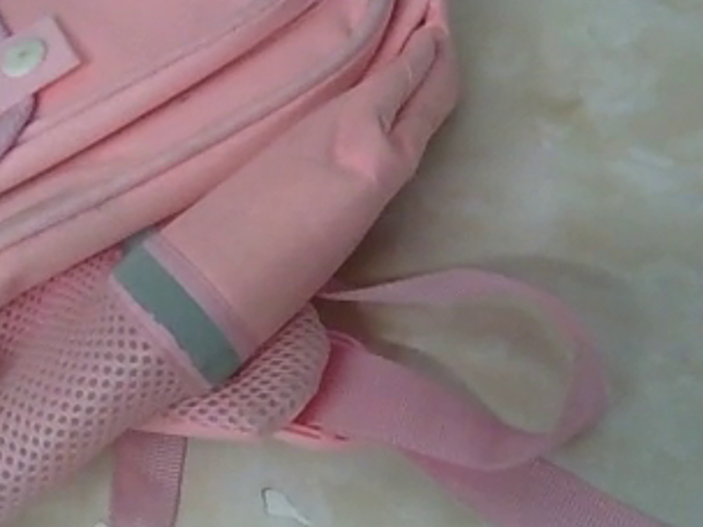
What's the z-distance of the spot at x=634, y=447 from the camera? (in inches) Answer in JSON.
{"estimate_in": 9.8}
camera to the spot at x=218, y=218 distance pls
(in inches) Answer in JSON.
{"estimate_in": 9.1}
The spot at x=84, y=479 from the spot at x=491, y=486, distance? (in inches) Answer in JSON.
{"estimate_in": 4.7}
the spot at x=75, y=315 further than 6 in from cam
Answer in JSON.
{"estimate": true}
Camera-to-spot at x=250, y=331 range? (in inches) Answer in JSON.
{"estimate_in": 9.0}
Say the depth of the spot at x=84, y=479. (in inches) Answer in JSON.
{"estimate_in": 10.9}
